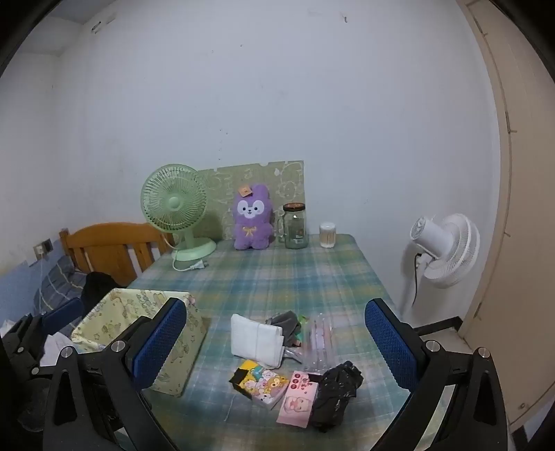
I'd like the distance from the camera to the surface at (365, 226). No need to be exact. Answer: The depth is 78 centimeters.
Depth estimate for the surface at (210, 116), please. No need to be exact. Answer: 66 centimeters or so.
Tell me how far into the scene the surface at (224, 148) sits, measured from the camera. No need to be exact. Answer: Around 71 centimeters.
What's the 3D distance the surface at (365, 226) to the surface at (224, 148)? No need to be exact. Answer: Approximately 60 centimeters.
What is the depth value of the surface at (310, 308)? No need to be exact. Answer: Maybe 42 centimeters.
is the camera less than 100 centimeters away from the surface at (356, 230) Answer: Yes
